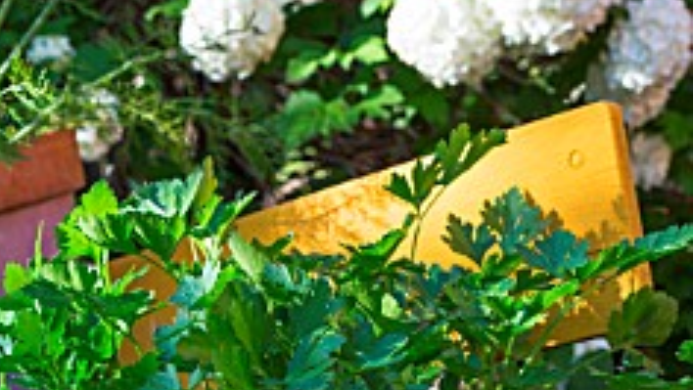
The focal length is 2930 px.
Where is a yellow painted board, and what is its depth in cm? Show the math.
Position in the image: (527, 162)
Edges: (115, 268), (632, 180)
Span in pixels = √((632 - 115)² + (268 - 180)²) = 524 px
Real span ≈ 31.7 cm
Distance = focal length × real span / span in pixels = 2930 × 31.7 / 524 = 177.3 cm
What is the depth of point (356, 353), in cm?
152.5
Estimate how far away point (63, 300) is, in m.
1.53
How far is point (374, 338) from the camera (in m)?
1.54
